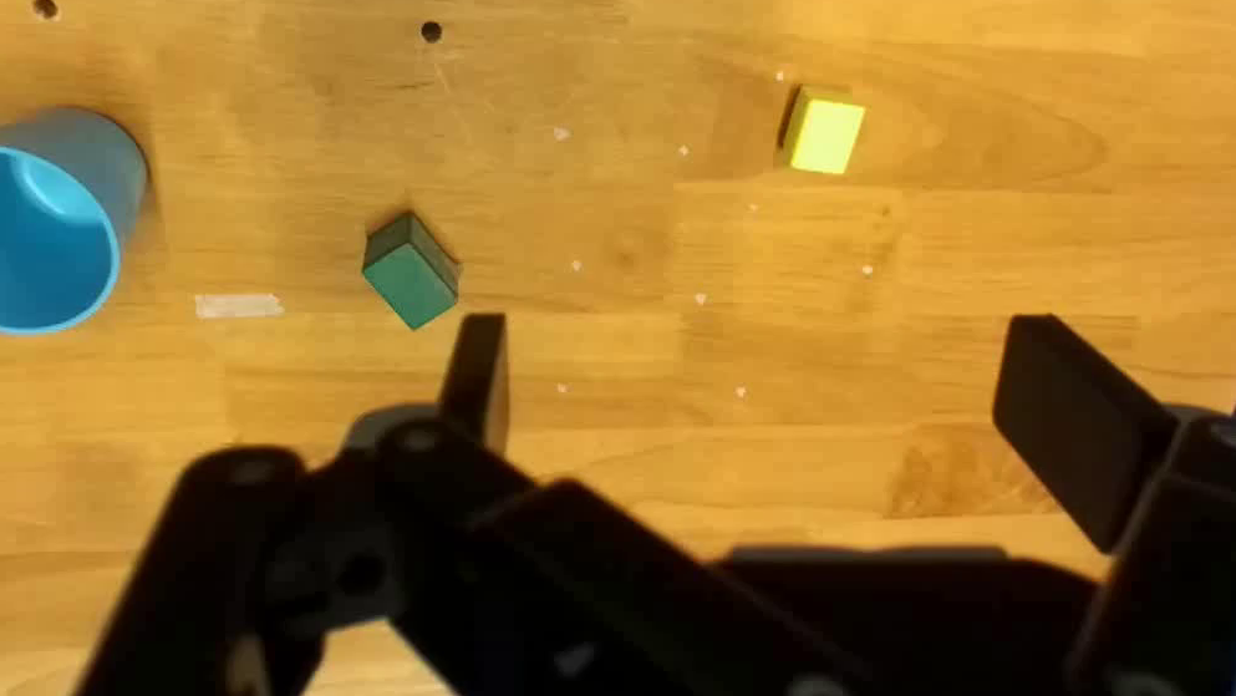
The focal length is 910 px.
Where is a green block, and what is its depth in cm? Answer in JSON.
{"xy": [408, 274], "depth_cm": 42.0}
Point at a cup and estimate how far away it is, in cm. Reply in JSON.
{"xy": [10, 228], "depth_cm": 38.7}
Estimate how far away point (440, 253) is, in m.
0.444
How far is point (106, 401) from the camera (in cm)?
46.4
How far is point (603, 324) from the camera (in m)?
0.486
